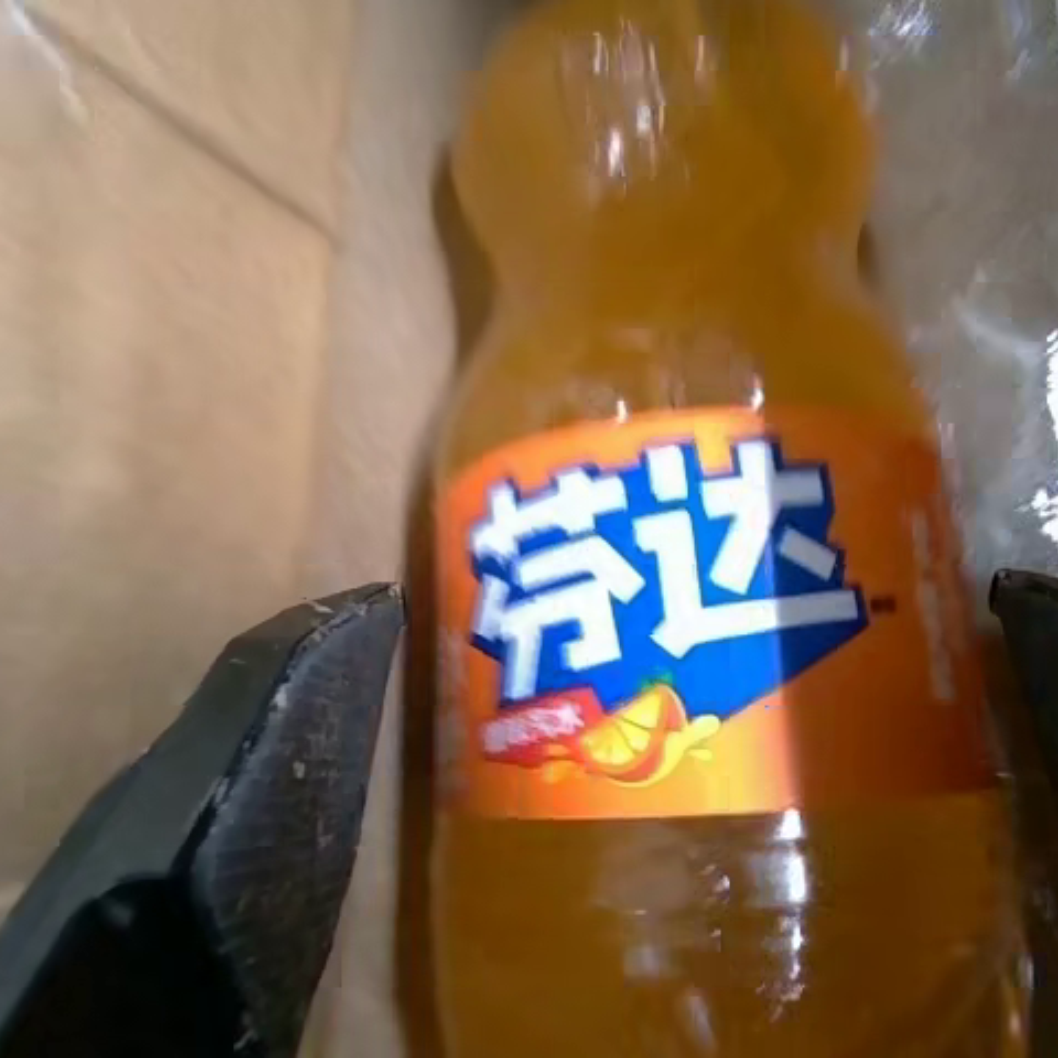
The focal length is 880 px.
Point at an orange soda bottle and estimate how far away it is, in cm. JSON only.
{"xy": [724, 827], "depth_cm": 7.7}
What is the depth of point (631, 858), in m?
0.08
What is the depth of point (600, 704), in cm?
8.3
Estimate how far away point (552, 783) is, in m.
0.08
